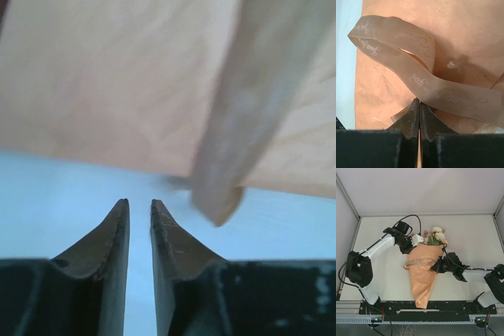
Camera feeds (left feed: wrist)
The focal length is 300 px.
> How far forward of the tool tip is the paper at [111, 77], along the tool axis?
2.5 inches.
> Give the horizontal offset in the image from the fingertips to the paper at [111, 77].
Left 0.6 inches.
